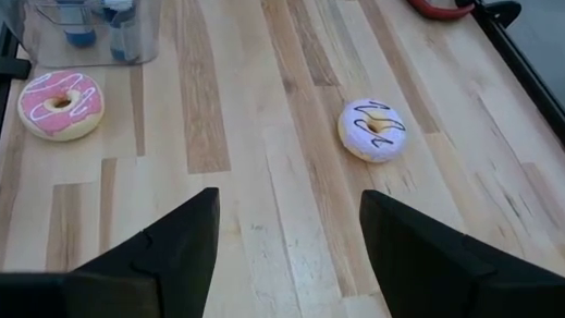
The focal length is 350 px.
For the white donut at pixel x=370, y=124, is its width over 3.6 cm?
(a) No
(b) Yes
b

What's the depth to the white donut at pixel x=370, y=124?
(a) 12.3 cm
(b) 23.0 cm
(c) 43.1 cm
c

